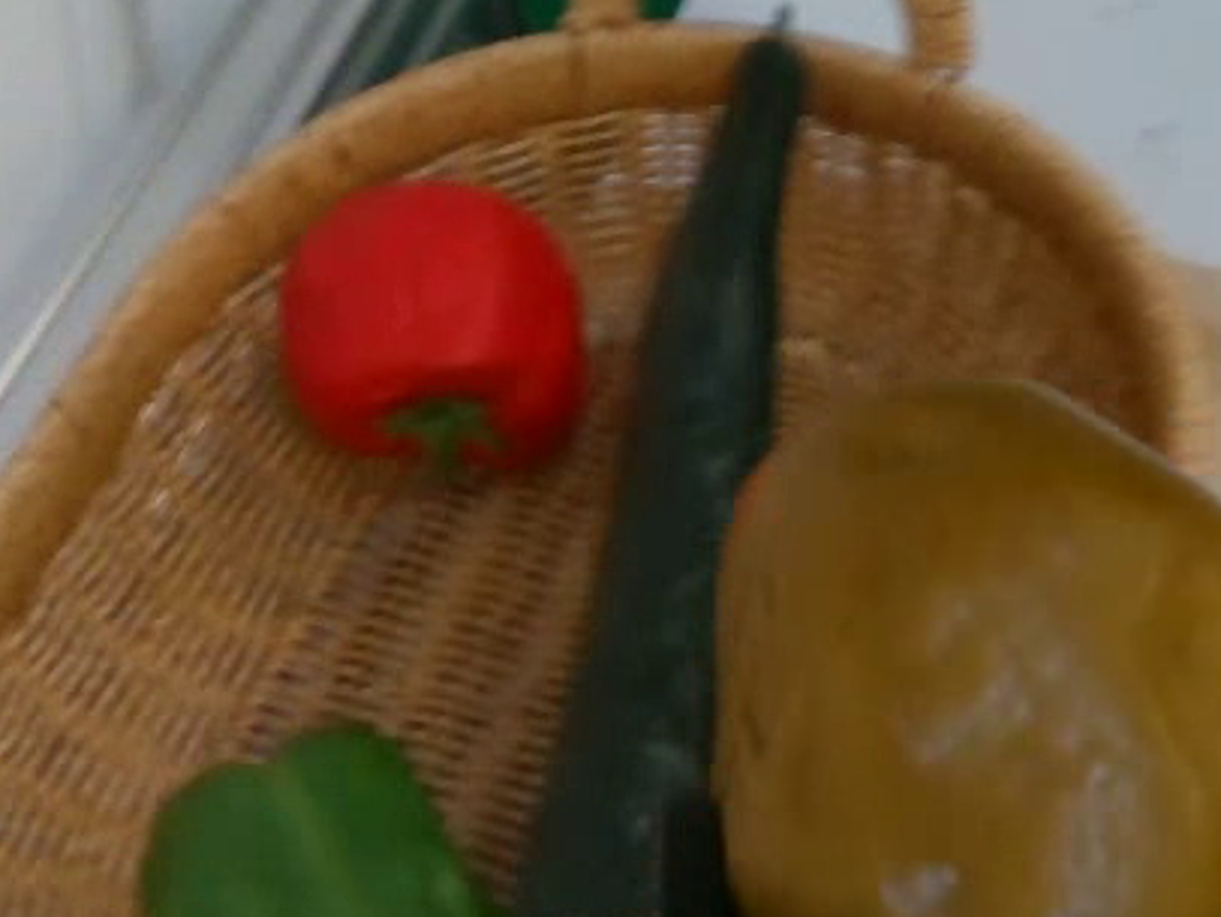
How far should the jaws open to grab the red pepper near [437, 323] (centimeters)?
7.6 cm
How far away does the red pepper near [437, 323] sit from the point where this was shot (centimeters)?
44.1 cm
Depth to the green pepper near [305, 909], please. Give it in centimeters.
35.9 cm
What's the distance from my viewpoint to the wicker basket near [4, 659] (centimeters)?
42.3 cm
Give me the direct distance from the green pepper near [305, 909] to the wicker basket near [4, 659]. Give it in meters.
0.113 m
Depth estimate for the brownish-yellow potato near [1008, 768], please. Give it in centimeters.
14.5 cm
